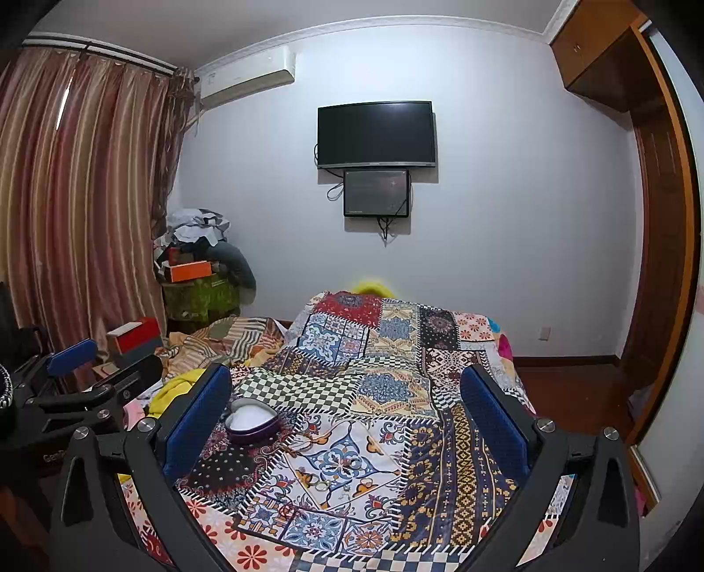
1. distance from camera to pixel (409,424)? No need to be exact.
Along the camera's viewing axis, pixel (409,424) is 0.4 m out.
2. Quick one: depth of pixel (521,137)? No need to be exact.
From the viewpoint of this photo, pixel (521,137) is 1.2 m away.
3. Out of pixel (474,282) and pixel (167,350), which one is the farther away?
For pixel (474,282) versus pixel (167,350), the deeper object is pixel (474,282).
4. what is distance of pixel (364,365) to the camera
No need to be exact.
The depth at pixel (364,365) is 0.7 m.
